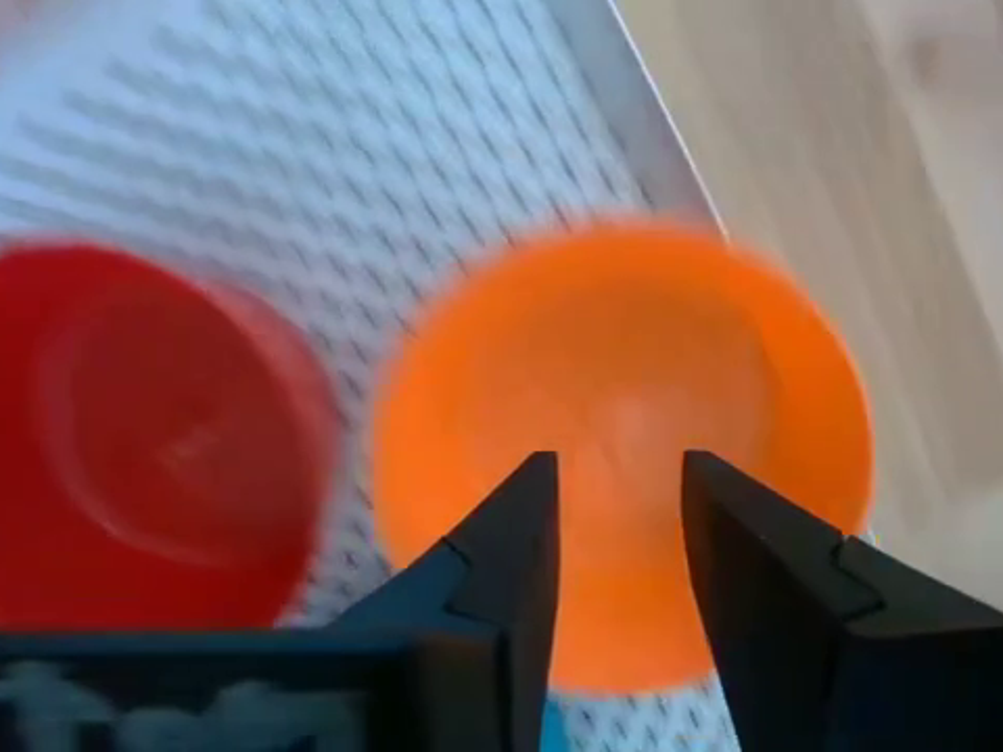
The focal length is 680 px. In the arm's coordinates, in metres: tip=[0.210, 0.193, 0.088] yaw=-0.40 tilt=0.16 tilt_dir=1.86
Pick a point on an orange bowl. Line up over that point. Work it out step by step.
Orange bowl: pixel (619, 427)
Going straight down, the gripper lands at: (641, 368)
Gap right in the picture ≈ -0.006 m
Gap up in the picture ≈ -0.019 m
Picture right, in the arm's axes = (cos(yaw), sin(yaw)) = (cos(-0.40), sin(-0.40)) = (0.921, -0.389)
Picture up, in the arm's axes = (-sin(yaw), cos(yaw)) = (0.389, 0.921)
Move = gap right · picture right + gap up · picture up = -0.006 · (0.921, -0.389) + (-0.019) · (0.389, 0.921) = (-0.013, -0.015) m
New position = tip + move = (0.210, 0.193) + (-0.013, -0.015) = (0.197, 0.178) m
Length of the move = √((-0.013)² + (-0.015)²) = 0.01985 m
Lined up to begin with (within 0.02 m)? 0.01985 < 0.02, so yes
